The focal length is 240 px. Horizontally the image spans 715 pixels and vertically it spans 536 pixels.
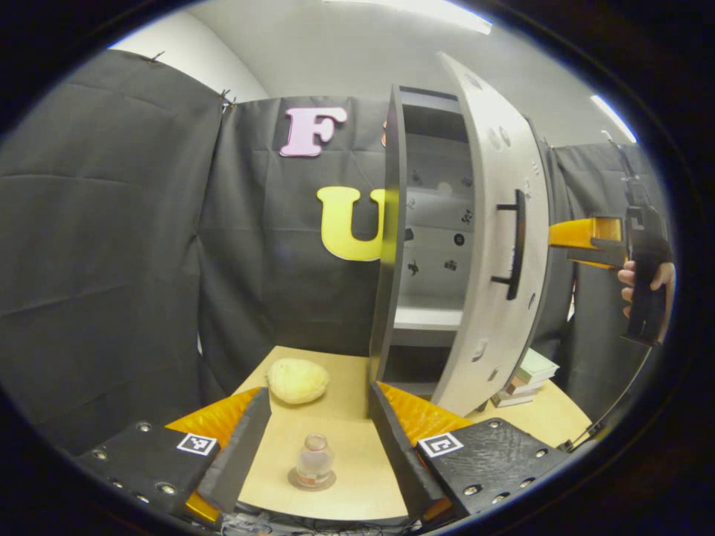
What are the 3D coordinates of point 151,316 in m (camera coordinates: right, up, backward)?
(-0.693, -0.189, -0.569)

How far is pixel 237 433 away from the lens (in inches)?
2.92

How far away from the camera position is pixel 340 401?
0.61m

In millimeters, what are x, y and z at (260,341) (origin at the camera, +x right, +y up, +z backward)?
(-401, -353, -895)

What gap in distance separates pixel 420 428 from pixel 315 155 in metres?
1.00

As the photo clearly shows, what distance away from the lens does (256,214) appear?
33.43 inches

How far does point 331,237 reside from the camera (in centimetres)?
87.1

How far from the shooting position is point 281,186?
2.807ft

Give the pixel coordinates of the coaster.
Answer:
(325, 484)

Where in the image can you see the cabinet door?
[491,237]

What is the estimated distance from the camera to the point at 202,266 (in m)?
0.82

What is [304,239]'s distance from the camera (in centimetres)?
87.2

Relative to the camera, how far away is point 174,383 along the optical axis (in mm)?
625

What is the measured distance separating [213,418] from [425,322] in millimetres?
471

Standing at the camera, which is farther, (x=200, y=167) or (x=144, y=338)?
(x=200, y=167)

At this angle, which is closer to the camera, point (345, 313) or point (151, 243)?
point (151, 243)

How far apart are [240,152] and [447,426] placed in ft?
3.70

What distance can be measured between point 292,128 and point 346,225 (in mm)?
561
